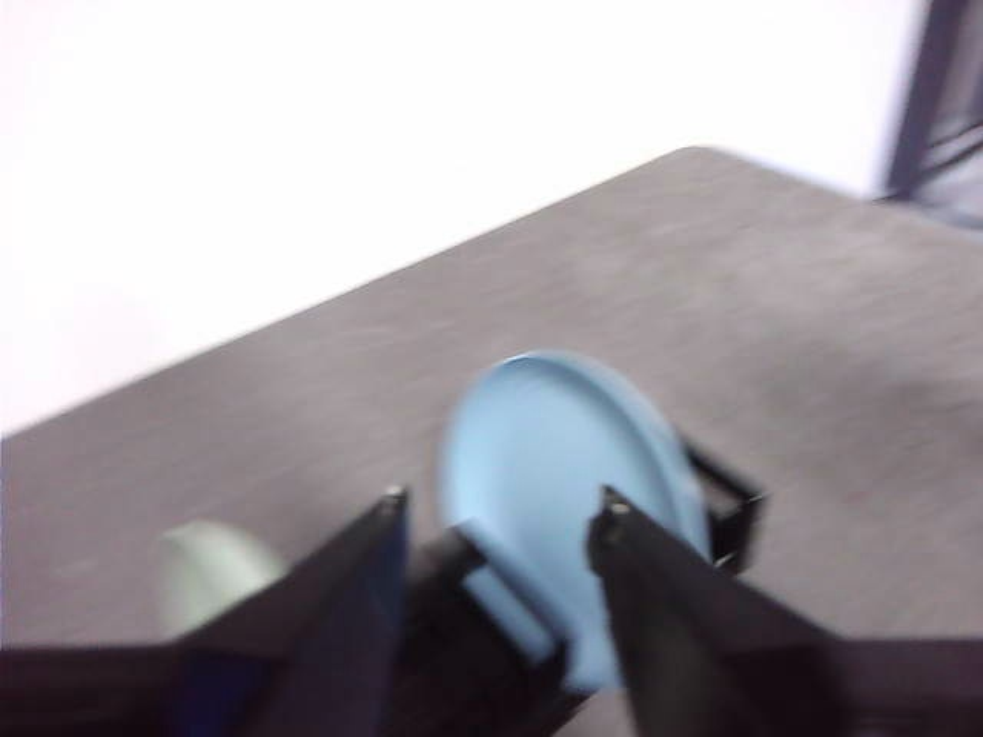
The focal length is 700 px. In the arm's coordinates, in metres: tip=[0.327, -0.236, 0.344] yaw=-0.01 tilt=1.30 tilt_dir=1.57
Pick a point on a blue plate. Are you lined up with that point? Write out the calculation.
Blue plate: pixel (536, 459)
Going straight down, the gripper lands: below the picture
Offset right in the picture ≈ 0.015 m
Offset up in the picture ≈ 0.244 m
Picture right, in the arm's axes = (cos(yaw), sin(yaw)) = (cos(-0.01), sin(-0.01)) = (1.000, -0.010)
Picture up, in the arm's axes = (-sin(yaw), cos(yaw)) = (0.010, 1.000)
Move = offset right × picture right + offset up × picture up = 0.015 × (1.000, -0.010) + 0.244 × (0.010, 1.000) = (0.017, 0.244) m
New position = tip + move = (0.327, -0.236) + (0.017, 0.244) = (0.344, 0.008) m
Length of the move = √(0.017² + 0.244²) = 0.245 m
Lined up (within 0.02 m)? 0.245 ≥ 0.02, so no
